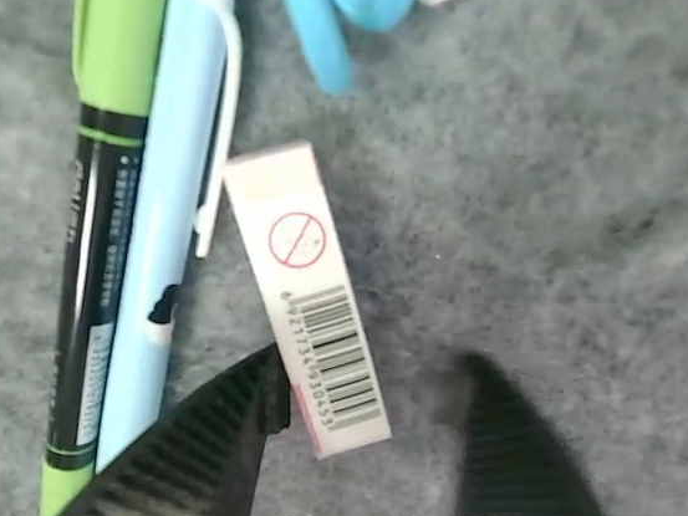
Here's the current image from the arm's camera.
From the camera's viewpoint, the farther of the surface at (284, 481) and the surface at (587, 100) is the surface at (284, 481).
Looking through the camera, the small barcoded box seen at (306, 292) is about 10.8 centimeters away.
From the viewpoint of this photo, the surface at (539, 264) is 11.6 centimeters away.
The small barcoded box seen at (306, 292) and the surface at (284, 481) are 5.0 centimeters apart.
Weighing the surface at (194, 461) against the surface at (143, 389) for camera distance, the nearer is the surface at (194, 461).
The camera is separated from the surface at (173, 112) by 9.6 centimeters.
